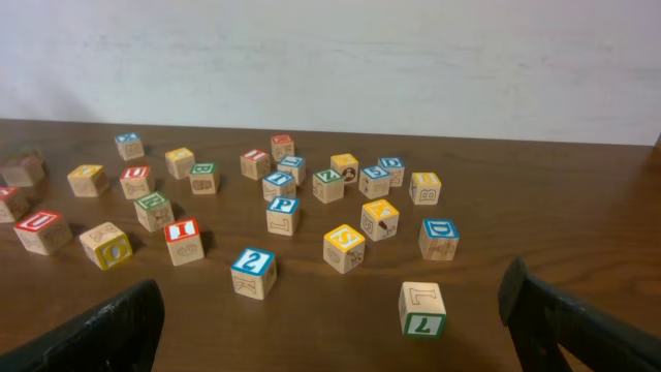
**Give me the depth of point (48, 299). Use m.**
0.290 metres.

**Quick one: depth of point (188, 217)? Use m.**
0.390 metres.

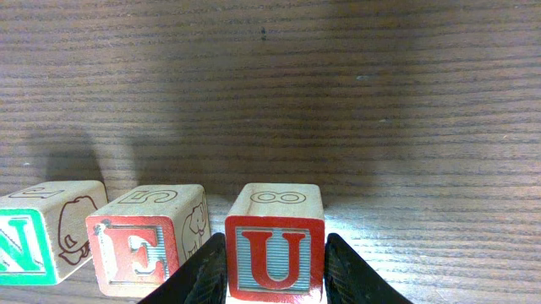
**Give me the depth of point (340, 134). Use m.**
0.104 metres.

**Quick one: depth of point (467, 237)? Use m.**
0.107 metres.

